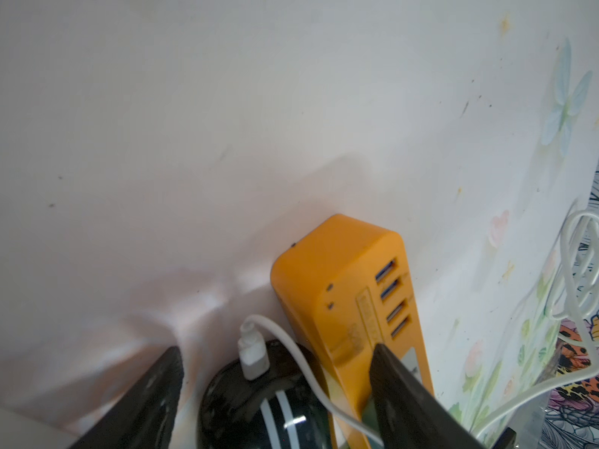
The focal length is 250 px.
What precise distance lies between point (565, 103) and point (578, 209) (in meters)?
0.19

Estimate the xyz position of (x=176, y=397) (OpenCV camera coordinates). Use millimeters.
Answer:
(-44, 58, 89)

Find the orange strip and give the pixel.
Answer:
[340, 280]

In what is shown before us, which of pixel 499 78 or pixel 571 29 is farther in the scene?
pixel 571 29

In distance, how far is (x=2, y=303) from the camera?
2.51 inches

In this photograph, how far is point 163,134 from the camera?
0.08 metres

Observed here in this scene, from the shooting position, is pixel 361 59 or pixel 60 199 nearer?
pixel 60 199

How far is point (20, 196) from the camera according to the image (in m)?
0.06

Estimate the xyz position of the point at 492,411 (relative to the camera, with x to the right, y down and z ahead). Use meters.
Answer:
(0.252, 0.229, 0.363)

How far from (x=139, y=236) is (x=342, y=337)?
0.265ft

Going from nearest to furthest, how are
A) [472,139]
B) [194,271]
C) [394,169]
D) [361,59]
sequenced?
[194,271] → [361,59] → [394,169] → [472,139]

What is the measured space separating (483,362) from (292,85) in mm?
340

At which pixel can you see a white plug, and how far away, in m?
[253, 353], 0.098 m

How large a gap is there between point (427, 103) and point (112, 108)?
151 mm

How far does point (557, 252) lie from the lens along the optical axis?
0.37 metres

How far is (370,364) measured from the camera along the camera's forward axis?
0.10 meters

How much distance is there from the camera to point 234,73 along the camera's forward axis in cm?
8.4

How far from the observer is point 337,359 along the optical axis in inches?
3.97

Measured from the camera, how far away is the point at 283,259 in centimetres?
11.1
